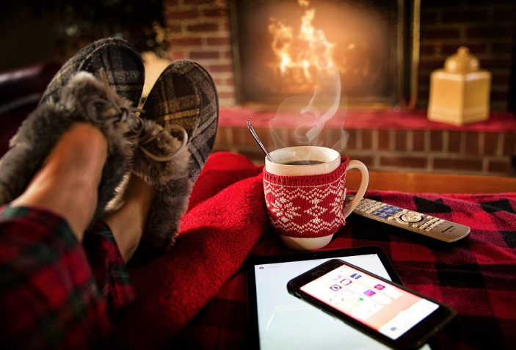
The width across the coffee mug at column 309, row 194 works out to 10.1 centimetres.
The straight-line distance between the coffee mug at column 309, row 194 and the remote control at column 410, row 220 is 13.4 centimetres.
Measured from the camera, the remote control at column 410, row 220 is 75.6 centimetres away.
